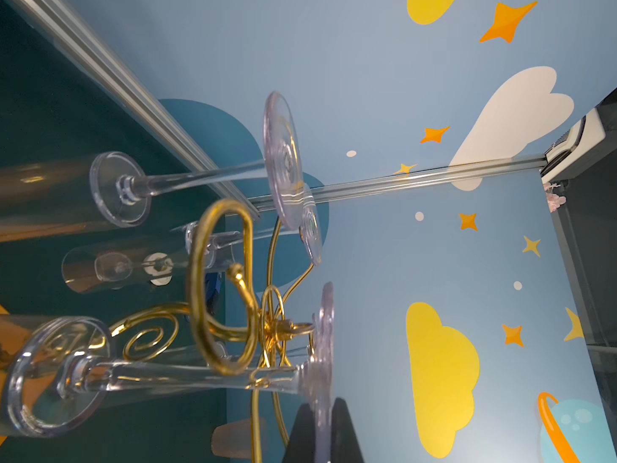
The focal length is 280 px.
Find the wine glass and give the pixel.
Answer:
(182, 372)

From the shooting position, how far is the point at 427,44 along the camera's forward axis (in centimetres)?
45.1

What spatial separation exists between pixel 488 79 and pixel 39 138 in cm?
69.5

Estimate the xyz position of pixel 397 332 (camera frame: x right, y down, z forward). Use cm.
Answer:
(24.5, 26.1, 75.0)

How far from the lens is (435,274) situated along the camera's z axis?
77.3cm

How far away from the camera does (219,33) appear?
0.419 metres

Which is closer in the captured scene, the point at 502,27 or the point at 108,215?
the point at 108,215

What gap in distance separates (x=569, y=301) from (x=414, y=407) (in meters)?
0.477

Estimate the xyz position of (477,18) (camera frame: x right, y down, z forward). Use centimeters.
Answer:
(24.1, -28.0, 41.8)

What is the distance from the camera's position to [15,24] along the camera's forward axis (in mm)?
376

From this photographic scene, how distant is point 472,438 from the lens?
0.657 meters

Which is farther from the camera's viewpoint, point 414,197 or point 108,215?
point 414,197

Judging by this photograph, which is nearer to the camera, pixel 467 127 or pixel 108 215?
pixel 108 215

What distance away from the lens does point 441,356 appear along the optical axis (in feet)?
2.351

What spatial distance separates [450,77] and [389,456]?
0.802 meters

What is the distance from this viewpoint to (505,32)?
1.440 ft

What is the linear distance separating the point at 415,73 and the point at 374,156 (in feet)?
0.828

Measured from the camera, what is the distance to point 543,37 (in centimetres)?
45.3
